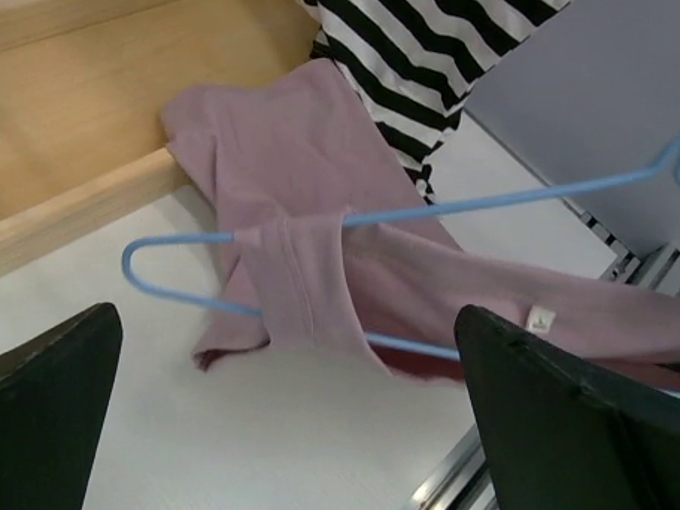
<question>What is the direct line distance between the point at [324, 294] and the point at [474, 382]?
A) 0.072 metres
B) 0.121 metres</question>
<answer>B) 0.121 metres</answer>
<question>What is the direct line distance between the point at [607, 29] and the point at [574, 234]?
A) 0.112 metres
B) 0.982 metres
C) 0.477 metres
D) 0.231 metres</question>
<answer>D) 0.231 metres</answer>
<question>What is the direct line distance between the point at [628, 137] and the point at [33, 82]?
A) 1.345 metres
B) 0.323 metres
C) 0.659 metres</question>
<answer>C) 0.659 metres</answer>
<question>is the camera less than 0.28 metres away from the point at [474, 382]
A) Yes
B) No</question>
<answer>A) Yes</answer>
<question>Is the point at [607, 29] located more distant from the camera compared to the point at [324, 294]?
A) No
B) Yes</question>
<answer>B) Yes</answer>
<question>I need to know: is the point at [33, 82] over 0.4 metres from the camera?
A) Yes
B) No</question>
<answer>A) Yes</answer>
